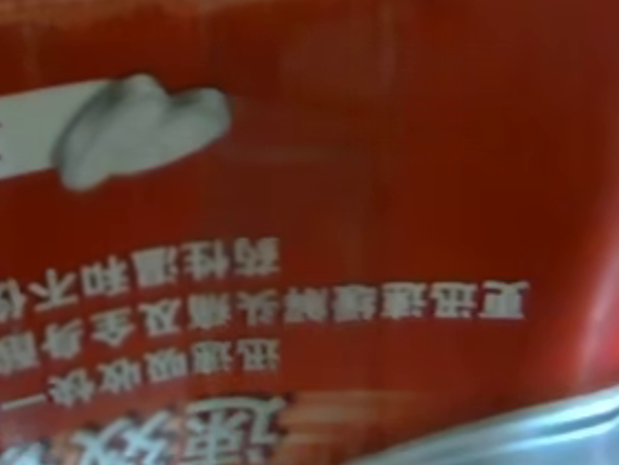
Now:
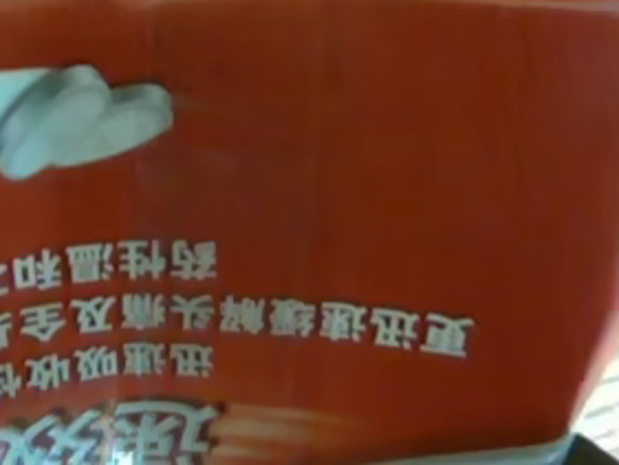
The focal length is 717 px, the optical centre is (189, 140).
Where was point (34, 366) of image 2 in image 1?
moved
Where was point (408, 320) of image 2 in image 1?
moved
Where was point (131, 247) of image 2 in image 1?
moved
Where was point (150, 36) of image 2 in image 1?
moved
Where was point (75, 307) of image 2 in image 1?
moved
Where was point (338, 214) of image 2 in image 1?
moved
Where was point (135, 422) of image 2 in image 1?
moved
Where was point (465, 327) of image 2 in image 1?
moved
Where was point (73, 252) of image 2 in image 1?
moved
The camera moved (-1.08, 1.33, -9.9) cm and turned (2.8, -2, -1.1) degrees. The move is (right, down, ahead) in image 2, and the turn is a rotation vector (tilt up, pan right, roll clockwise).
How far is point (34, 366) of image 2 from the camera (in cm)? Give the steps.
Same point in image 1: it moved, so can't triangulate
Depth ≈ 6.0 cm
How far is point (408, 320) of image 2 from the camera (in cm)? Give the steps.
Same point in image 1: it moved, so can't triangulate
Depth ≈ 5.8 cm
